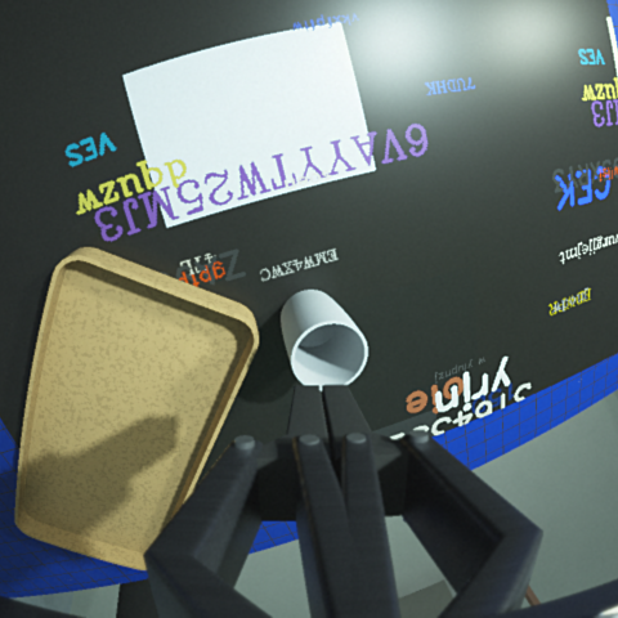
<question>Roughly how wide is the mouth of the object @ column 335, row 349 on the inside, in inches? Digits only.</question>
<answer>1.4</answer>
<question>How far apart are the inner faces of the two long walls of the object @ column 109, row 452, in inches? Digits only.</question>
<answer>4.6</answer>
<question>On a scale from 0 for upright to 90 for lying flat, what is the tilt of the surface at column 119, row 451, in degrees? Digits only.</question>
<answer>90</answer>
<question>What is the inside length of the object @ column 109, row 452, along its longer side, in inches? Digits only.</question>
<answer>9.2</answer>
